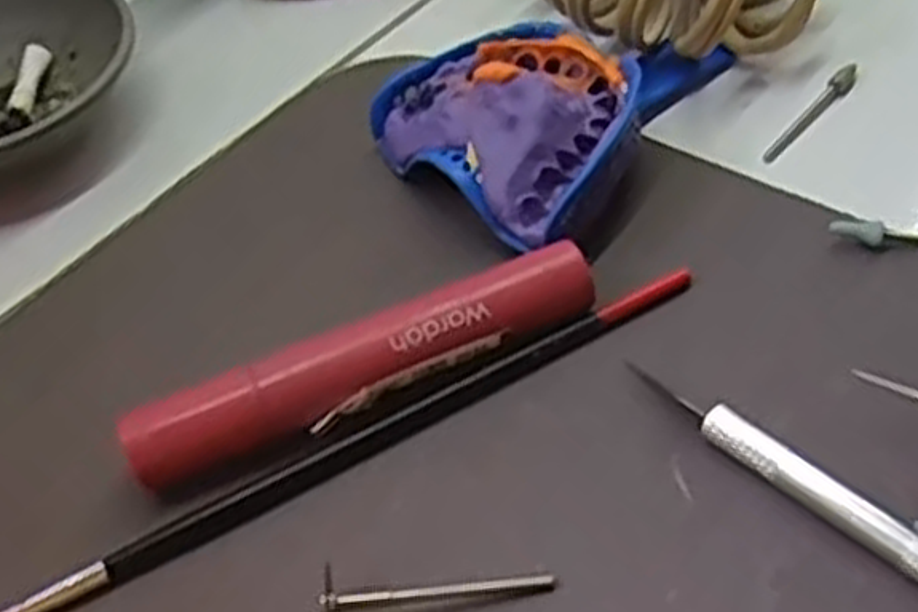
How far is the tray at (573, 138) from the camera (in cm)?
31.3
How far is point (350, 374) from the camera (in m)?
0.25
